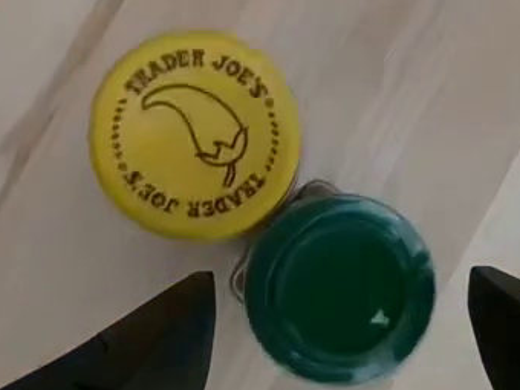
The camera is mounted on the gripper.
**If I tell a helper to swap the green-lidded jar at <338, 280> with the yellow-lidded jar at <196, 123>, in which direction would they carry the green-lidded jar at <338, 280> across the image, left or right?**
left

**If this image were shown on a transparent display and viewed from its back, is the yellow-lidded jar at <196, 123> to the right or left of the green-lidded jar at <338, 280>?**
right

